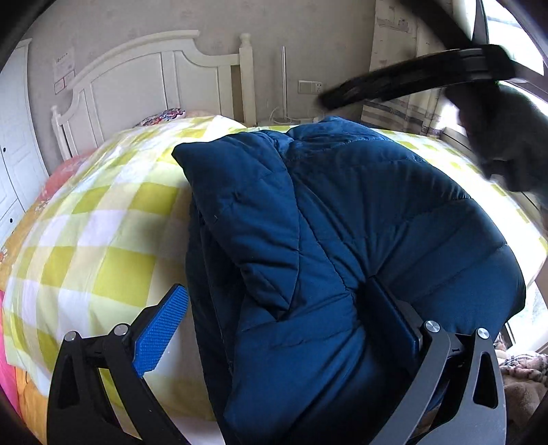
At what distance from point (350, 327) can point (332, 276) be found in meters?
0.028

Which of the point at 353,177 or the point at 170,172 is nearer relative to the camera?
the point at 353,177

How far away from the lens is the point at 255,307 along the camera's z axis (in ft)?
0.319

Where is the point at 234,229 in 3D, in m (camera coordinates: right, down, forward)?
(-0.022, 0.001, 0.113)

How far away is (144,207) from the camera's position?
218 mm

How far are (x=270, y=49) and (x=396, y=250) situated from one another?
49.36 inches

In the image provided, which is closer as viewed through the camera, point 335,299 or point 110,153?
point 335,299

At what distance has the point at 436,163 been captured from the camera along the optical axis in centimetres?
40.1

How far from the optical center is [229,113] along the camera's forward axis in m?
1.078

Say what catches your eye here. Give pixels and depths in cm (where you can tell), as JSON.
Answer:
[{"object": "white headboard", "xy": [154, 79], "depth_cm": 84.1}, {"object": "dark blue padded jacket", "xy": [343, 219], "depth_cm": 11.8}, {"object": "patterned pillow", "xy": [161, 116], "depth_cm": 81.2}, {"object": "striped curtain", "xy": [394, 37]}]

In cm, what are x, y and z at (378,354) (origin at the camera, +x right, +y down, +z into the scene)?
(4.8, 5.9, 7.6)

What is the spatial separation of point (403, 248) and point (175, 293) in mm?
132

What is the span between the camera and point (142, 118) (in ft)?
3.210

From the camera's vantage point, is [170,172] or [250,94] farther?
[250,94]

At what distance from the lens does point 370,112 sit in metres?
0.920

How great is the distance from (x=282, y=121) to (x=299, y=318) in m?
1.204

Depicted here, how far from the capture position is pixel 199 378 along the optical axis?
0.120 m

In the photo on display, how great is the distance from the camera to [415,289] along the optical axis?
0.096 meters
